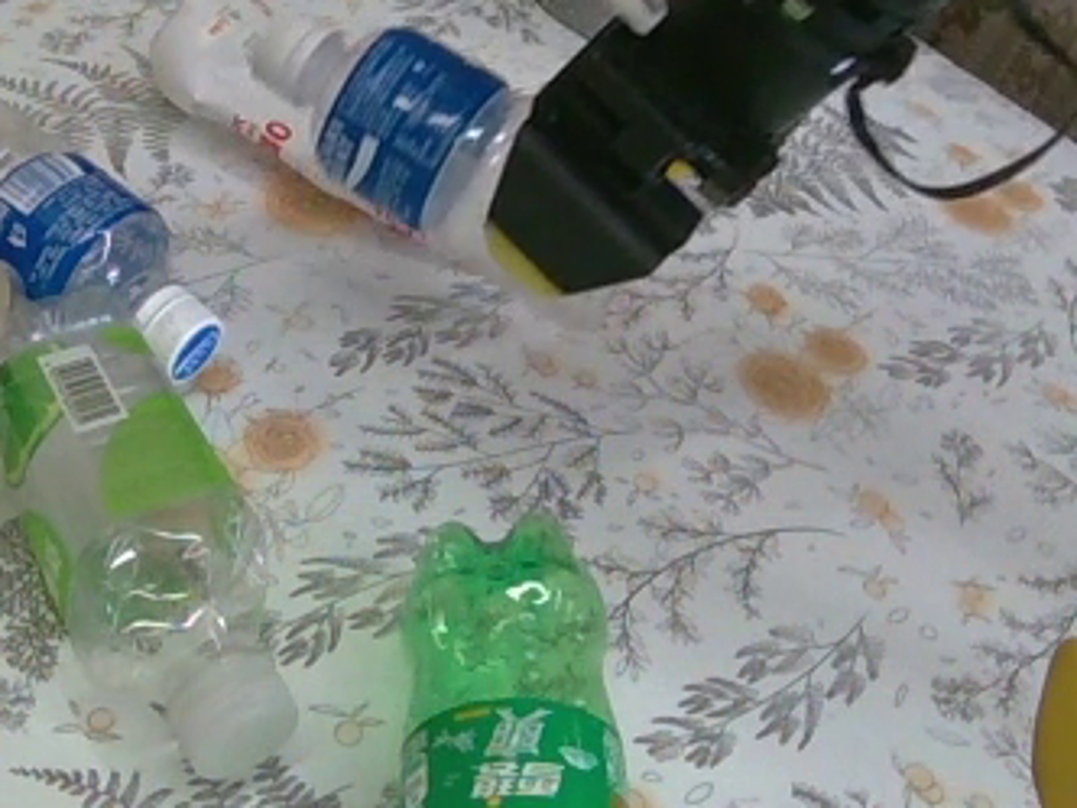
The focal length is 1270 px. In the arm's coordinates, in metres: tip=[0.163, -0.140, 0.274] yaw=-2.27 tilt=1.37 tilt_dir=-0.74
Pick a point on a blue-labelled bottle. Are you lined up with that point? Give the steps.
Blue-labelled bottle: at (407, 121)
Where the gripper would land if it went straight down: below the image
Gap right in the image ≈ 0.036 m
Gap up in the image ≈ 0.328 m
Image right, in the arm's axes = (cos(yaw), sin(yaw)) = (cos(-2.27), sin(-2.27)) = (-0.644, -0.765)
Image up, in the arm's axes = (-sin(yaw), cos(yaw)) = (0.765, -0.644)
Move = gap right × image right + gap up × image up = 0.036 × (-0.644, -0.765) + 0.328 × (0.765, -0.644) = (0.228, -0.239) m
Goal = tip + move = (0.163, -0.140) + (0.228, -0.239) = (0.391, -0.379) m
Distance to move = √(0.228² + (-0.239)²) = 0.330 m
Lined up (within 0.02 m)? 0.330 ≥ 0.02, so no
